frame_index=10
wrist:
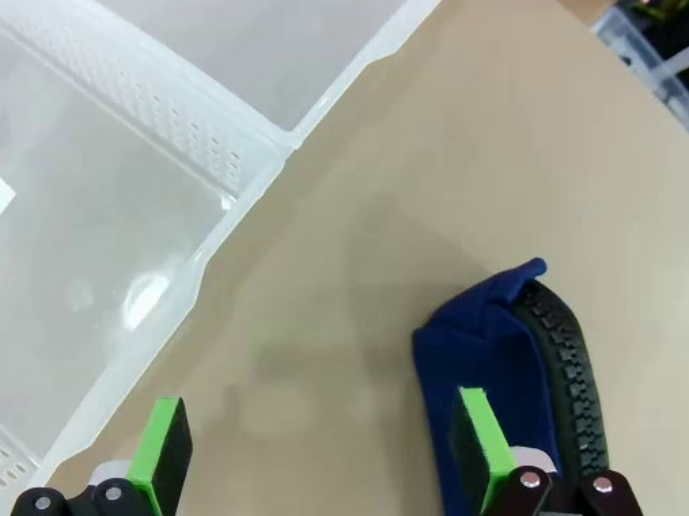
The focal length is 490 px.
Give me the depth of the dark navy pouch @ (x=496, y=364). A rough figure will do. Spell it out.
two hundred nineteen millimetres

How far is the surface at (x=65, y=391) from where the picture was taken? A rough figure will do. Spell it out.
two hundred twenty-six millimetres

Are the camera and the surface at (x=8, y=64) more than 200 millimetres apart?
yes

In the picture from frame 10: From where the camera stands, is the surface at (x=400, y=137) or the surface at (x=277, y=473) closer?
the surface at (x=277, y=473)

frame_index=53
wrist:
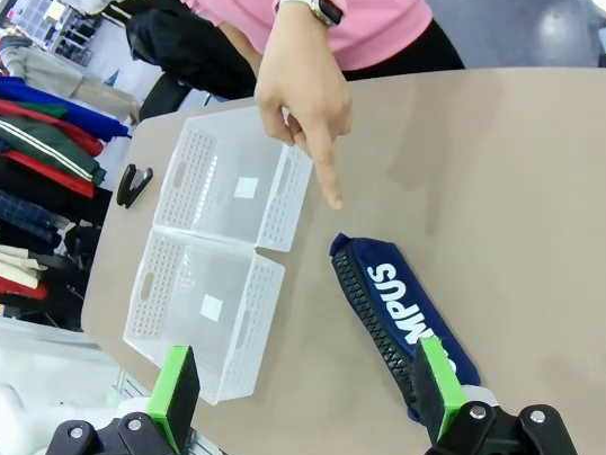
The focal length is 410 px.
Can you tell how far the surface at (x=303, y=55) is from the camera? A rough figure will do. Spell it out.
three hundred forty-two millimetres

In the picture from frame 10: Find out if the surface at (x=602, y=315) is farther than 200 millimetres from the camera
yes

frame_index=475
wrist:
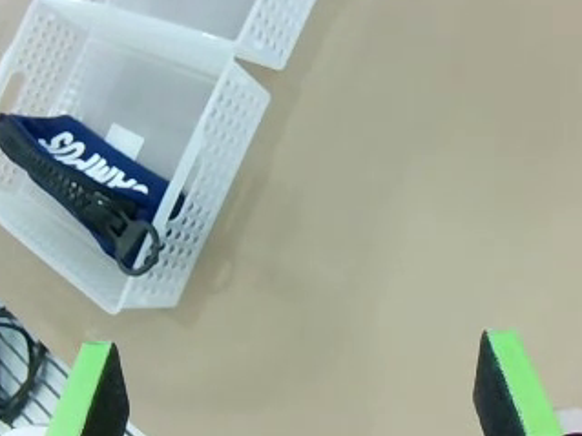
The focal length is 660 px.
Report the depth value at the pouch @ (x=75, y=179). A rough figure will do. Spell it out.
five hundred one millimetres

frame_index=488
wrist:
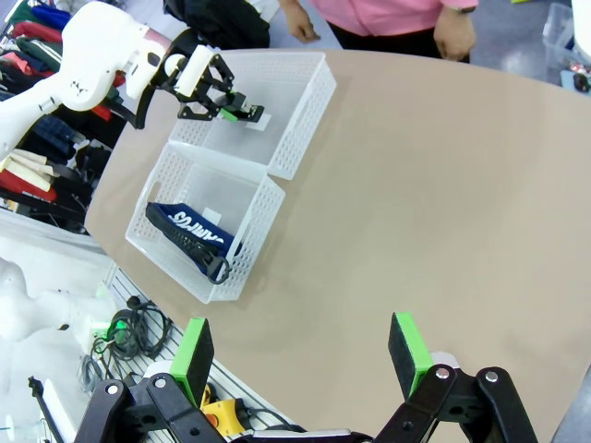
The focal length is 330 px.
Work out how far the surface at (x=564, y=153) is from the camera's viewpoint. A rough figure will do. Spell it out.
three hundred thirty-three millimetres

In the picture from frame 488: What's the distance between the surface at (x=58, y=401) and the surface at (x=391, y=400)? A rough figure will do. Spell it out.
one thousand one hundred forty-two millimetres

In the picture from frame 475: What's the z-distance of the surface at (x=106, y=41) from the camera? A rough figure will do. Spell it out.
six hundred fifty-two millimetres

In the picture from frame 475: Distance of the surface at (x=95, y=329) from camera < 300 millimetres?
no

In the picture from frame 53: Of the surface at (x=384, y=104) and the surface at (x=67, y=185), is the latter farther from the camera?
yes

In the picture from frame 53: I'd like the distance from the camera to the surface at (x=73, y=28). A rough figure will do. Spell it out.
four thousand three hundred twenty-six millimetres

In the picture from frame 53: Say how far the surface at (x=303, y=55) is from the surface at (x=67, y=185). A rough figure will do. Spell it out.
one thousand eight hundred thirty-five millimetres

